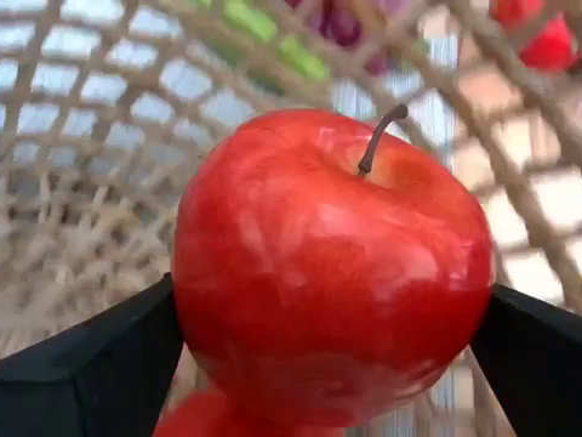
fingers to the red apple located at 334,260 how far around 3.5cm
